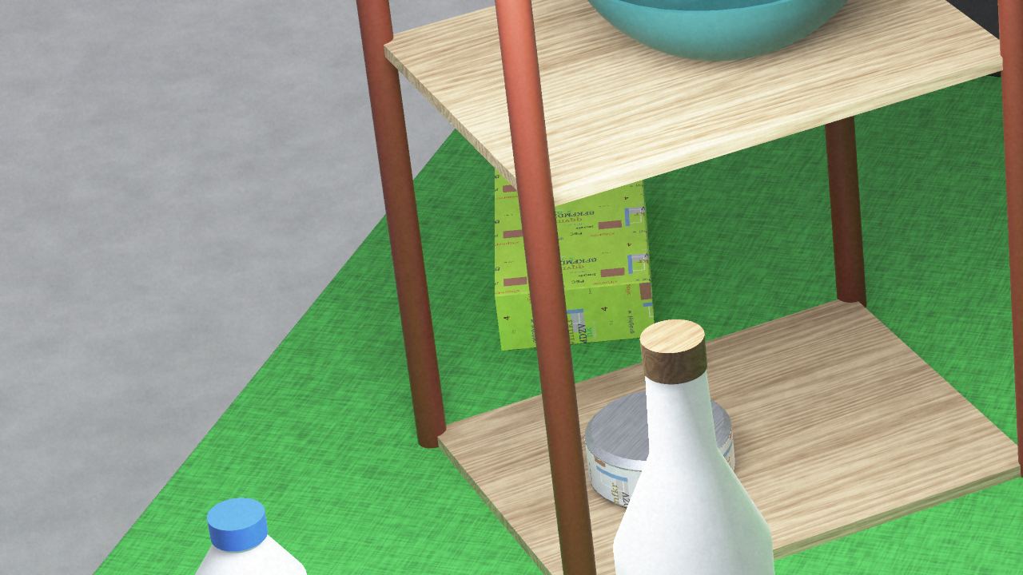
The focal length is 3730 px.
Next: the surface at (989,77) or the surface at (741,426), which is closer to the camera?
the surface at (741,426)
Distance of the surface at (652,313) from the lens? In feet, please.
around 7.6ft
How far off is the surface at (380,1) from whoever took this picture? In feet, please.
around 6.8ft
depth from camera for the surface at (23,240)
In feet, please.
around 12.8ft
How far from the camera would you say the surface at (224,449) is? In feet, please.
around 7.4ft
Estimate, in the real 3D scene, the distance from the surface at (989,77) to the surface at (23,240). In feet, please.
around 5.2ft
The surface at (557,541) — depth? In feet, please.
around 6.9ft
